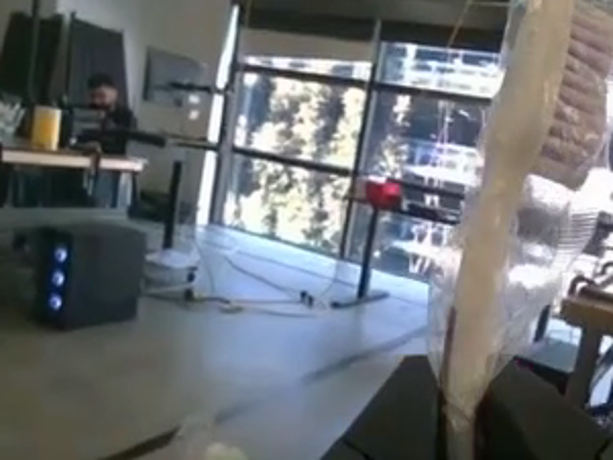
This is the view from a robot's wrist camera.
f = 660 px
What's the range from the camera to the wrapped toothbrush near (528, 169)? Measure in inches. 3.7
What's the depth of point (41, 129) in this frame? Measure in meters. 3.267
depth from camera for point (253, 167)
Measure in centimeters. 537.4
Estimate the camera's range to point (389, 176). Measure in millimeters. 4808
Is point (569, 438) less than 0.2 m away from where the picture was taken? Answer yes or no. Yes.
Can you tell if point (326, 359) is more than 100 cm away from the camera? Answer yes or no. Yes.
